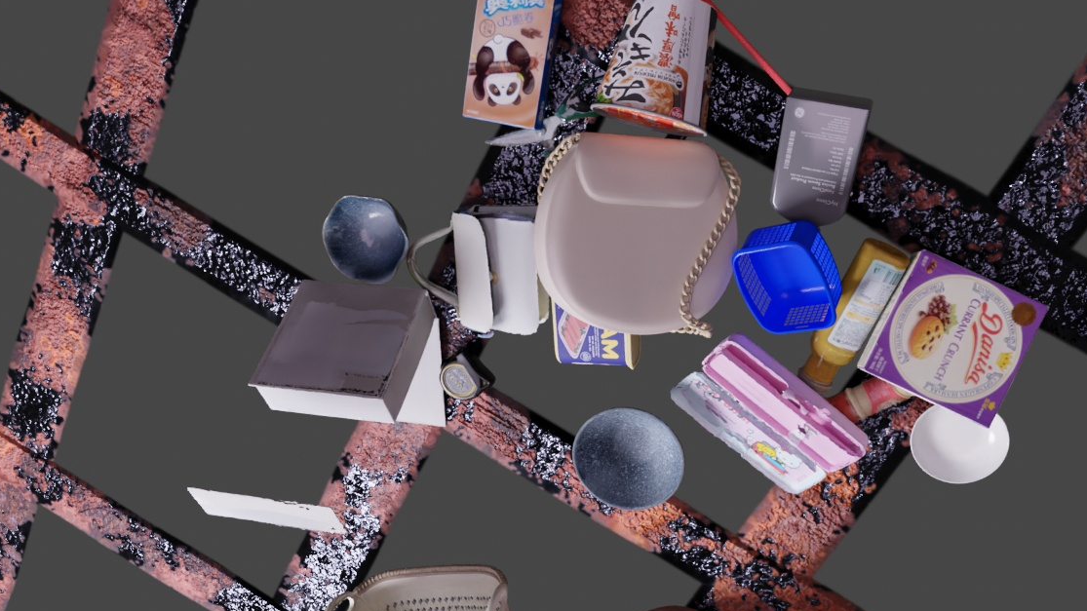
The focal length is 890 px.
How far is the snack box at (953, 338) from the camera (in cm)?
95.5
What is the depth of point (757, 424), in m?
1.02
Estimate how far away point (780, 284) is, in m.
0.92
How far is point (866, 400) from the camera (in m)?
0.99
